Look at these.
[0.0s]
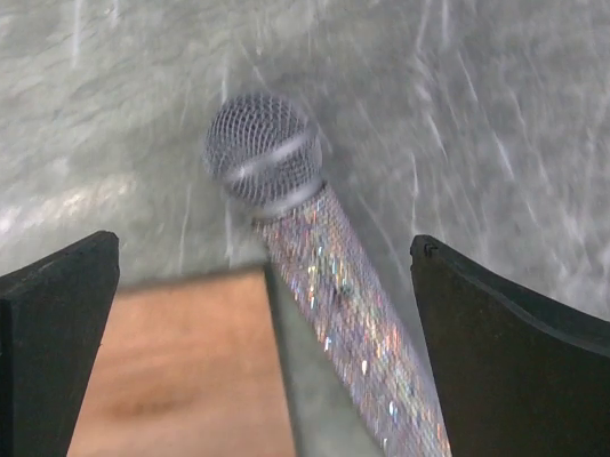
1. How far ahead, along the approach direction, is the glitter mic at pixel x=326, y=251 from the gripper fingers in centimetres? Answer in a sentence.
I'd say 3.4 cm.
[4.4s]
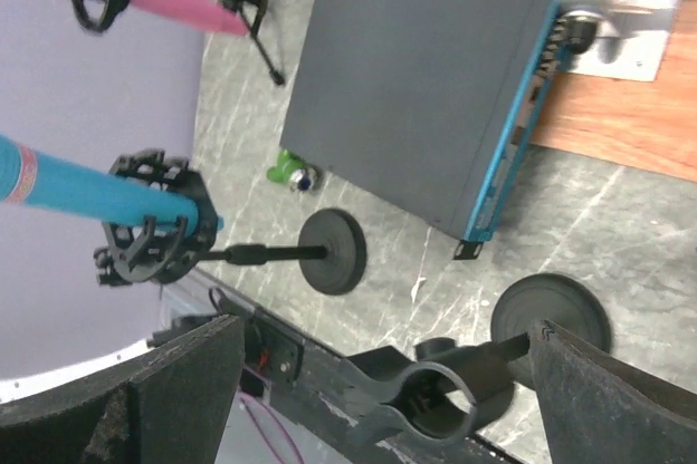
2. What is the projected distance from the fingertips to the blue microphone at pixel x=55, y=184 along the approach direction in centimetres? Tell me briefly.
Looks like 14.3 cm.
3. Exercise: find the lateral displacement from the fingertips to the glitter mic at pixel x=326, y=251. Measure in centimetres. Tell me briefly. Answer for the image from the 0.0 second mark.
2.5 cm right or so.
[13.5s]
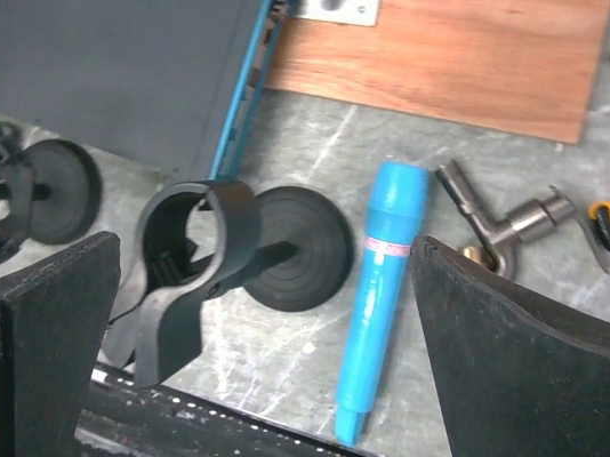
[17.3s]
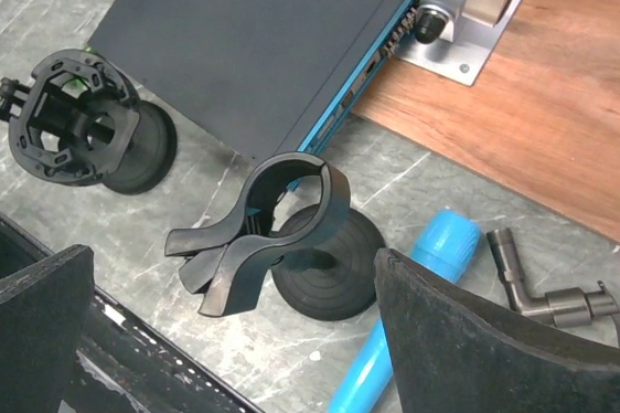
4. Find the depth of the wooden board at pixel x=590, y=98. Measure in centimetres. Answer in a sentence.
The camera is 38.9 cm from the wooden board at pixel x=590, y=98.
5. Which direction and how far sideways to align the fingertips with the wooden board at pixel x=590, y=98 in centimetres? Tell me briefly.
Probably 28.4 cm right.
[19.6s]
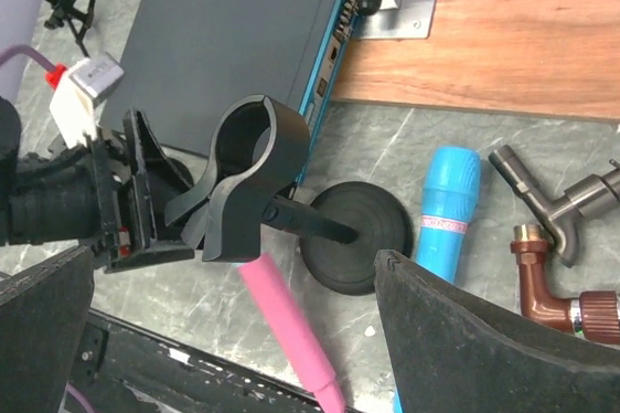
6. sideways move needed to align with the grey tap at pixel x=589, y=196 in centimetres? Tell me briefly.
Looks like 26.0 cm right.
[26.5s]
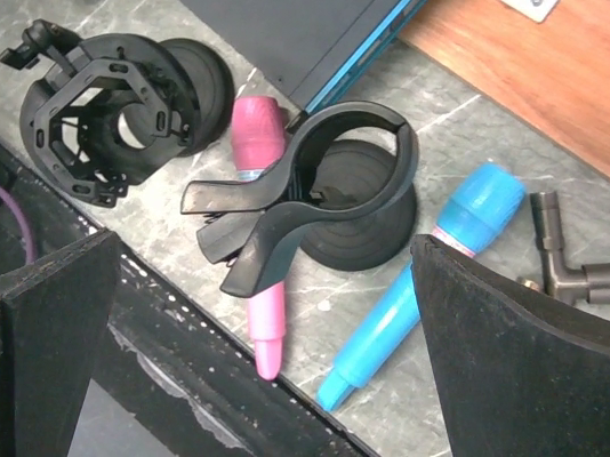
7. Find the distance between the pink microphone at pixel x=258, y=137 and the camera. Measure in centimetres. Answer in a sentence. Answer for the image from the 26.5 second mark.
Its depth is about 40.3 cm.
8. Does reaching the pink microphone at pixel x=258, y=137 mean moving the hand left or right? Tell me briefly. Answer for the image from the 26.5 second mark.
Looks like left.
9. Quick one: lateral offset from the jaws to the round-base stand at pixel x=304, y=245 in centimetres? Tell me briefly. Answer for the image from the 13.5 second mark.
Something like 2.4 cm right.
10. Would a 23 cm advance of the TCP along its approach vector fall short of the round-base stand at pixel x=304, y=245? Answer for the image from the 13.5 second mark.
No
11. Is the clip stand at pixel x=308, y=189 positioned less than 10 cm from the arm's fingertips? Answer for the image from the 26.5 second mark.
Yes
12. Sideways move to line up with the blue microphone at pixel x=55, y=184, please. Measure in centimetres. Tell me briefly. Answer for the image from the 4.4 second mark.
20.7 cm left or so.
